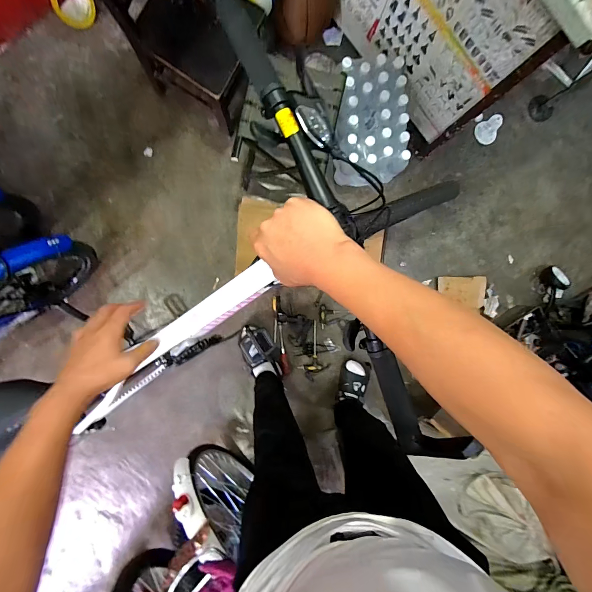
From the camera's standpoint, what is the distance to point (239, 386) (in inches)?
52.92

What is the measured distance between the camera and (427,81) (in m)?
1.062

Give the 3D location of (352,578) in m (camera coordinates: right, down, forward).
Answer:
(0.047, 0.237, 0.265)

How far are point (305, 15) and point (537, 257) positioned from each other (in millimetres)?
1351

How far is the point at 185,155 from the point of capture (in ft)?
4.108

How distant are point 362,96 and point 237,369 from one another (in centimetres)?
113.6

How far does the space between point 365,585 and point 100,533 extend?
62.92 inches

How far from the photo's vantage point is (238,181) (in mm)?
1272

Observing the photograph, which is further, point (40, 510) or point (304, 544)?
point (304, 544)

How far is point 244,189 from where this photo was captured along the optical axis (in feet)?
4.162

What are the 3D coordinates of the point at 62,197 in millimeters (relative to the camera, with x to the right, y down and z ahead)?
(-915, -385, 1234)

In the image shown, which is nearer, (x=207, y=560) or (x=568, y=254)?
(x=207, y=560)

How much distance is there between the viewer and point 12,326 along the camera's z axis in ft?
3.372

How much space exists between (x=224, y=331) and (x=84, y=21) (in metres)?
1.288

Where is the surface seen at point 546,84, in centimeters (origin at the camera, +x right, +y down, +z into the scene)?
(99.7, -84.3, 125.8)

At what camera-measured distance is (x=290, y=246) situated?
34.9 cm

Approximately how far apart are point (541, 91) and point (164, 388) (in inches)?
76.94

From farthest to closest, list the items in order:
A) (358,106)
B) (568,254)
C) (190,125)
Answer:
(568,254), (190,125), (358,106)

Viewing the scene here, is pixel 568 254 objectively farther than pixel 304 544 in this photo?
Yes

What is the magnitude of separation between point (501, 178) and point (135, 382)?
1633 mm

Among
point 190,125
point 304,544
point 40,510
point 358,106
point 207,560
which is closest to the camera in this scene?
point 40,510

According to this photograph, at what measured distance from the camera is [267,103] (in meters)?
0.369

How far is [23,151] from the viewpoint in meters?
1.233
